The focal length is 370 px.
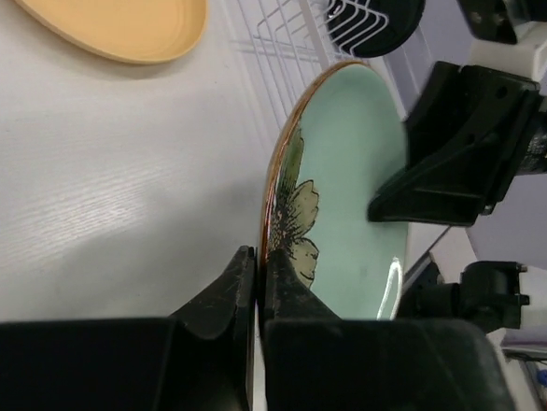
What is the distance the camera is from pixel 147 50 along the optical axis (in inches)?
13.39

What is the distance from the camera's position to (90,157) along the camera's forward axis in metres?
0.28

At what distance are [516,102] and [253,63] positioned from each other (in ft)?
1.00

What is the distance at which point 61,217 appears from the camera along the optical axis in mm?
260

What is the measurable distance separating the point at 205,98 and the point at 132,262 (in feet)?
0.61

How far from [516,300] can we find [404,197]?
12.29 inches

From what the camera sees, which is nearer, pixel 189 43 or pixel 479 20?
pixel 479 20

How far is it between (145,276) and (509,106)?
28.1 cm

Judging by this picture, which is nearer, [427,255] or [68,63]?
[68,63]

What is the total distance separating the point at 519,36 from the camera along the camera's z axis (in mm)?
225

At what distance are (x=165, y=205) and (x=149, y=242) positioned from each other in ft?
0.12

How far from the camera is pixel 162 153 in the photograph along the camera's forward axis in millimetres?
329

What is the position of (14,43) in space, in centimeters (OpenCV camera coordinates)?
(-18.9, -11.8, 26.9)

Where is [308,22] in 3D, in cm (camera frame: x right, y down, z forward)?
(3.4, -17.5, 35.0)

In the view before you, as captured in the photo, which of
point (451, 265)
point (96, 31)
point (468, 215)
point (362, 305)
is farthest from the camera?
point (451, 265)

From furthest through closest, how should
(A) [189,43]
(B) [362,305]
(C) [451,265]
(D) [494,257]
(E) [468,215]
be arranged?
1. (D) [494,257]
2. (C) [451,265]
3. (A) [189,43]
4. (E) [468,215]
5. (B) [362,305]

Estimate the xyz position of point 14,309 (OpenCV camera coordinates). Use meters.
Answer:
(-0.163, 0.065, 0.229)

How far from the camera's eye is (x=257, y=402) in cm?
6.5

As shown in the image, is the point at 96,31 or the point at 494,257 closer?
the point at 96,31

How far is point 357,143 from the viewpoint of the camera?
0.21m

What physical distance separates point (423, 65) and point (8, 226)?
0.75 m

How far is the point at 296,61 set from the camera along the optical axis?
50.3 cm

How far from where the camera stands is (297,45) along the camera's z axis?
0.52 meters
